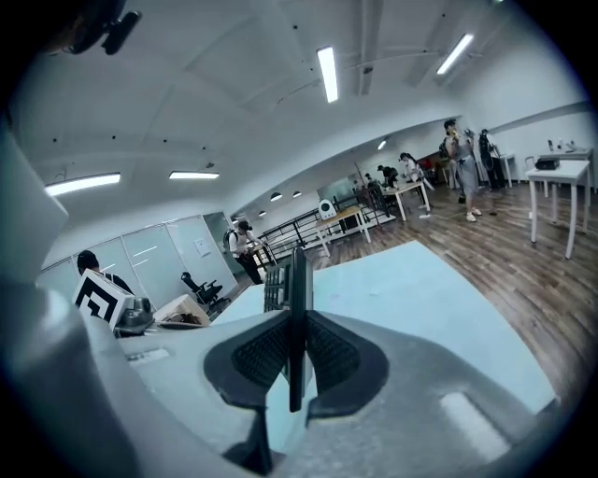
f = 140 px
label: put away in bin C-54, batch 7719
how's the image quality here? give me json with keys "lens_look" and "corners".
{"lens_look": "fisheye, with curved distortion", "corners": "dark"}
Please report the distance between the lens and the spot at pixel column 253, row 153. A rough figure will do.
3.7 m
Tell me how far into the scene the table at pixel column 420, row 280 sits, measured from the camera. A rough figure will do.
0.4 m
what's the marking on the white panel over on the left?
it has a bold black and white square marker pattern, like a fiducial tag.
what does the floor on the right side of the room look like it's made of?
it looks like wood planks, or something made to look like wood.
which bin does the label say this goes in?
it goes in bin C-54.
